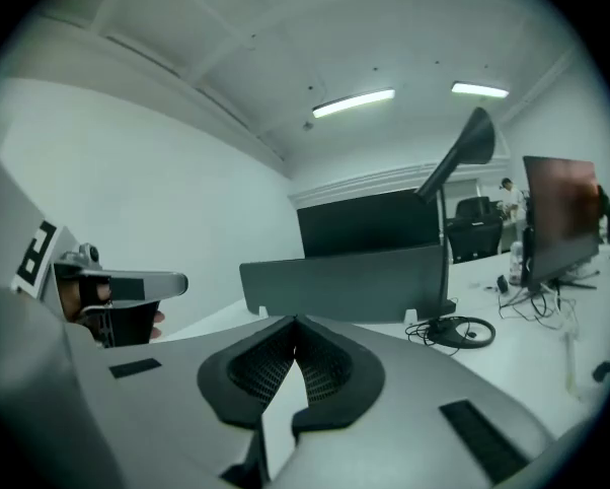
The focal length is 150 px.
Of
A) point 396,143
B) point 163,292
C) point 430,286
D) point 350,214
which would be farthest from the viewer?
point 396,143

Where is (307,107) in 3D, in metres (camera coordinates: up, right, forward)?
(2.395, 0.070, 2.114)

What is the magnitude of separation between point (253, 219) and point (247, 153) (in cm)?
118.7

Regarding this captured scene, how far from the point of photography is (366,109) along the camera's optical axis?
2.255 metres

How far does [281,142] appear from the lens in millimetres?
3198

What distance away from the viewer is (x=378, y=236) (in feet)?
1.976

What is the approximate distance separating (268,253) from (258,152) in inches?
77.23

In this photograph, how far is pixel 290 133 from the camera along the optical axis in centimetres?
291.9

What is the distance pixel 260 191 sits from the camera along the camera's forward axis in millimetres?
2420

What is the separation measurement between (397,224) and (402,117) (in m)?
3.552

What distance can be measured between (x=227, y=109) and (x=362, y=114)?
2541 mm

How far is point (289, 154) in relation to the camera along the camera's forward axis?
11.693ft

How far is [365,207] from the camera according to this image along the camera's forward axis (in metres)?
0.599

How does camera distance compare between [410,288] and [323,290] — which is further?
[323,290]

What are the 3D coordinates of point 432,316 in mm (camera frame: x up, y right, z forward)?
(-238, 421, 401)

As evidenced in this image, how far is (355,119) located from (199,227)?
3447 mm

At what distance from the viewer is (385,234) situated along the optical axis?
23.31 inches

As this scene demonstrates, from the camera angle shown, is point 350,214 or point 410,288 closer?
point 410,288

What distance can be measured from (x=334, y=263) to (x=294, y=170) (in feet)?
11.864

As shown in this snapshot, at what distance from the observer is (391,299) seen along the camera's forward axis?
0.450m

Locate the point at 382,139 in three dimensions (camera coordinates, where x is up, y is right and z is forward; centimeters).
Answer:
(218.6, 165.5, 264.3)

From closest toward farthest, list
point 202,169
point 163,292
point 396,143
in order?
point 163,292, point 202,169, point 396,143

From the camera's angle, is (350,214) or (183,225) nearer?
(350,214)
